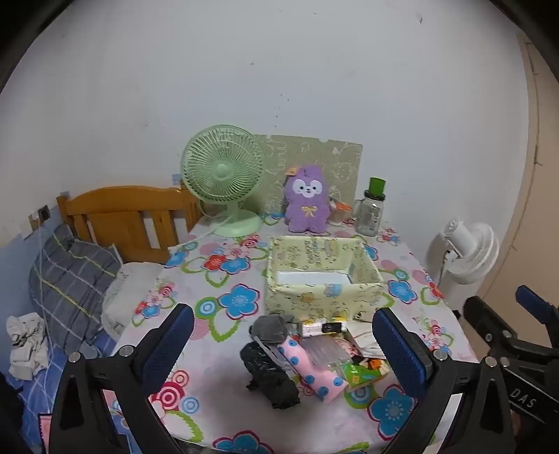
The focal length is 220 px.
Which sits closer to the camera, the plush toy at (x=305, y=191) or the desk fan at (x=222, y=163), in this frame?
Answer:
The desk fan
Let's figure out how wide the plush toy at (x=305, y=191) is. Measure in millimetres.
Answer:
134 mm
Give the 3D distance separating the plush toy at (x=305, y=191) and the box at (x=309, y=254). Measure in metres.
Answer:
0.261 m
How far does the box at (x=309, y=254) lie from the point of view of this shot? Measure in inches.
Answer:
18.2 in
